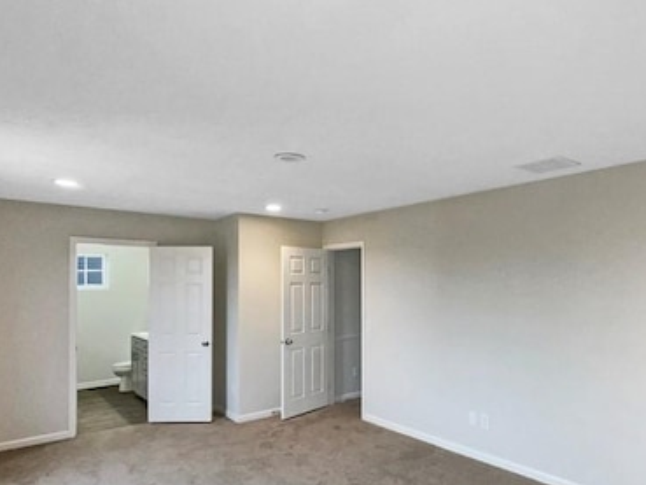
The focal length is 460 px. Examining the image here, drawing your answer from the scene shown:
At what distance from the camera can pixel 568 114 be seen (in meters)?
2.15

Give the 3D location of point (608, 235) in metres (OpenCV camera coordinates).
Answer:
(2.09, -0.05, 3.09)

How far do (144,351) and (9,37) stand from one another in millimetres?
5794

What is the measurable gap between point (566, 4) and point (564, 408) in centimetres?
306

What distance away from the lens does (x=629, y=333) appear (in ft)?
9.60

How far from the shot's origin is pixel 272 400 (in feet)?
18.7

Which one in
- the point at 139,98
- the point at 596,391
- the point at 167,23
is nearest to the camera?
the point at 167,23

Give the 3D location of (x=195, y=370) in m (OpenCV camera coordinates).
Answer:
(-1.42, 1.51, 5.66)

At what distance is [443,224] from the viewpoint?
4.44 metres

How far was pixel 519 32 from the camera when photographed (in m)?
1.46

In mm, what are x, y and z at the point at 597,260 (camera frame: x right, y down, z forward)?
(2046, 130, 3143)

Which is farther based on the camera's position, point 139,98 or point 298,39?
point 139,98

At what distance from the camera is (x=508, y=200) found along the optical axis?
3.83m

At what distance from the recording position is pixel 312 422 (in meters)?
5.34

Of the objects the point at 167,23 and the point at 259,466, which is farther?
the point at 259,466

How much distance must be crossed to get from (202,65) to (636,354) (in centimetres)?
314

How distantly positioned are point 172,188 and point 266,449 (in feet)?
8.44

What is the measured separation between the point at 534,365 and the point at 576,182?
4.92ft

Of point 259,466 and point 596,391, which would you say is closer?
point 596,391

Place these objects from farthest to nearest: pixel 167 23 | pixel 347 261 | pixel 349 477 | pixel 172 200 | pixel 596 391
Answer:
pixel 347 261 → pixel 172 200 → pixel 349 477 → pixel 596 391 → pixel 167 23

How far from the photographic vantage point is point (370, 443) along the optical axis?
14.8 ft

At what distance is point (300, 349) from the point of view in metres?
5.73

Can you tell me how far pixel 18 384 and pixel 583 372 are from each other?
527 cm
